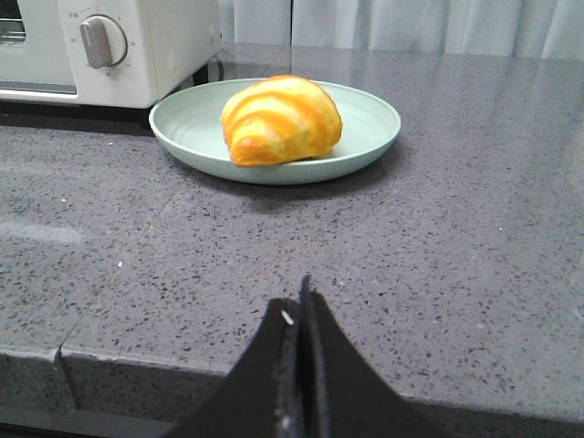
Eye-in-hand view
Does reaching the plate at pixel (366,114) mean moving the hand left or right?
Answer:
Right
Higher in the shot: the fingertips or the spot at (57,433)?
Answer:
The fingertips
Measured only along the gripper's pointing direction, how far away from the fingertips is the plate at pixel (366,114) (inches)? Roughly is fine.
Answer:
12 inches
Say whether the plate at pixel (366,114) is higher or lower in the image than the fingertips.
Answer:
Higher
